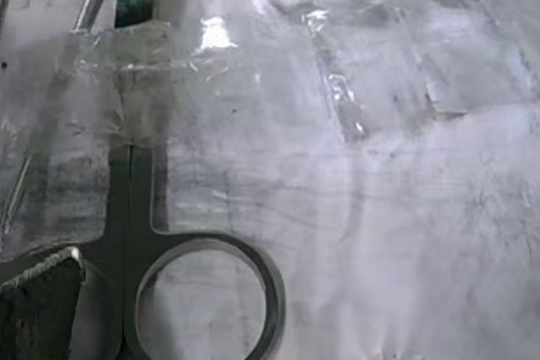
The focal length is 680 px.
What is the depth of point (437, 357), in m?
0.093
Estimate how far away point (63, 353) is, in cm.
9.0
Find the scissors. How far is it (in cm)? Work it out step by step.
Position in the image: (131, 250)
Edge pixels: (86, 270), (282, 286)
Size in the image = sqrt((282 - 86)**2 + (286 - 270)**2) = 197 px
Actual size ~ 2.9 cm
Depth = focal length * actual size / size in the image = 680 * 2.9 / 197 = 10.0 cm
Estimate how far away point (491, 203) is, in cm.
10.9
